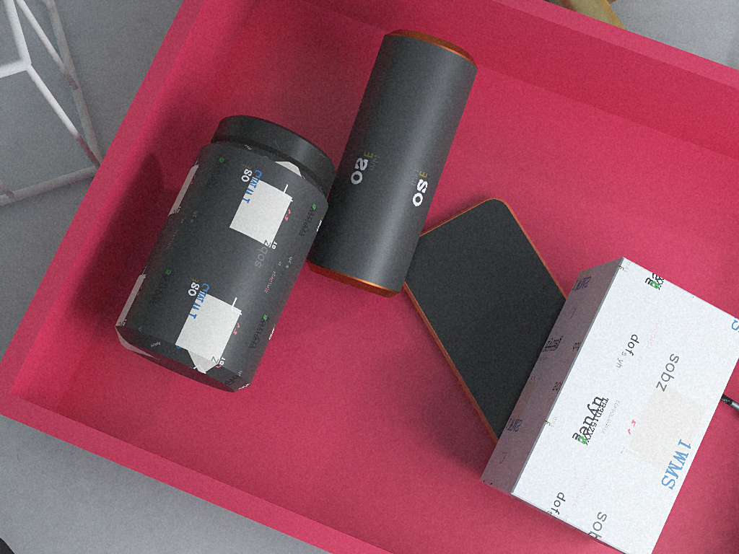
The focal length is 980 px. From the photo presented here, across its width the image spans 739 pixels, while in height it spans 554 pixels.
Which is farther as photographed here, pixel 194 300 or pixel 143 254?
pixel 143 254

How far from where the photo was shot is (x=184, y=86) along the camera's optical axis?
1.743ft

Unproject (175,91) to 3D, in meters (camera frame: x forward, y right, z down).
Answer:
(0.521, -0.104, -0.099)

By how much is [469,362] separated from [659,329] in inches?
4.27

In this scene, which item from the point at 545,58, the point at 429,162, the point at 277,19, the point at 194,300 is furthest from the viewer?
the point at 277,19

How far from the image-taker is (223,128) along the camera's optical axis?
19.20 inches

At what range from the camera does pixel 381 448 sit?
0.525m

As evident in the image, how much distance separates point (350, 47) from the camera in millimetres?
585

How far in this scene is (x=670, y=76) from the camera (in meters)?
0.515

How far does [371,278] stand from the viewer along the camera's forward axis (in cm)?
49.8

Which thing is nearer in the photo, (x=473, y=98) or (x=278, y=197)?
(x=278, y=197)

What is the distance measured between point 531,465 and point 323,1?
0.303 metres

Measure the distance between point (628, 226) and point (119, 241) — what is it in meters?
0.284

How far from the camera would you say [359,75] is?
1.905ft

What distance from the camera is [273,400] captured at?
0.531 meters

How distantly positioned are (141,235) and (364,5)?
0.607 ft

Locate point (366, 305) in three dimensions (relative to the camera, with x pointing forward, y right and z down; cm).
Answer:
(54.5, -0.2, 1.6)
